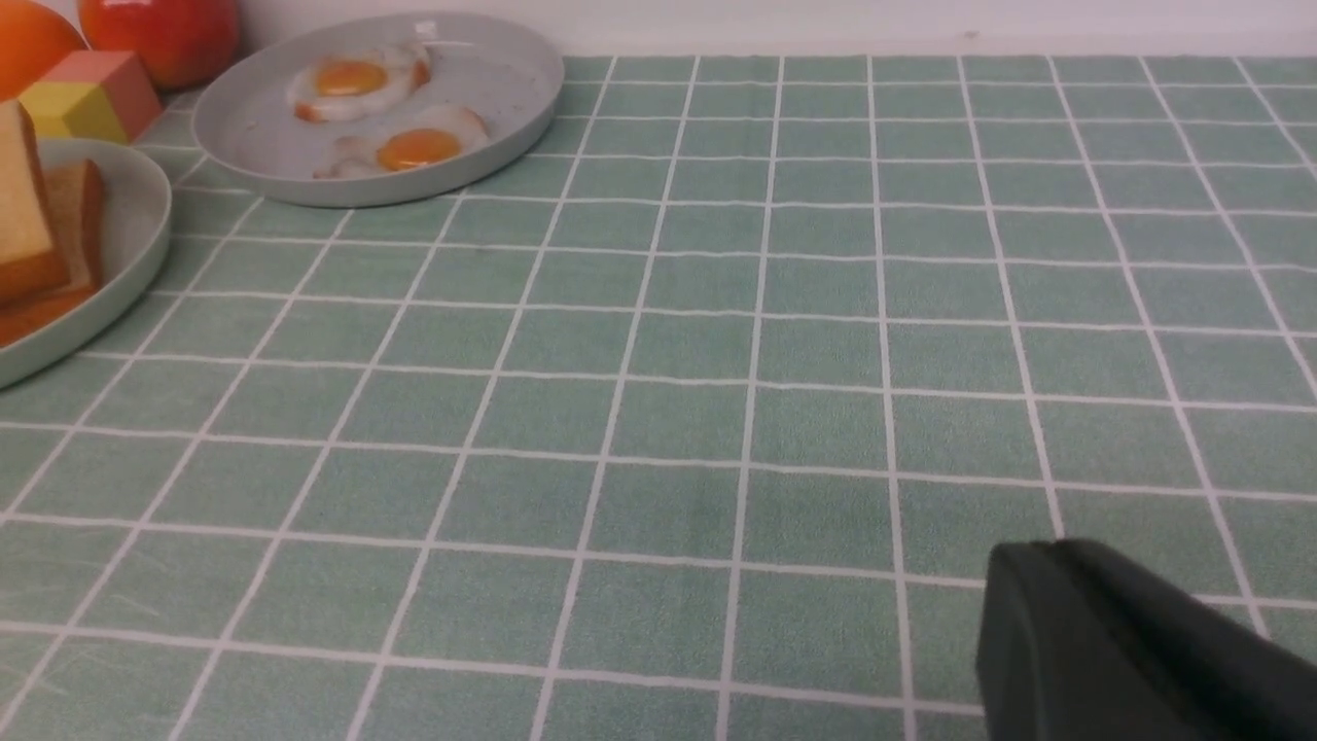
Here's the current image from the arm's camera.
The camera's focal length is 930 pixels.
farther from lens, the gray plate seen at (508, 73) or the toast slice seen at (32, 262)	gray plate
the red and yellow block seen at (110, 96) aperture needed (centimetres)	7
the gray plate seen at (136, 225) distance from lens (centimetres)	42
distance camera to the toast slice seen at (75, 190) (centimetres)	42
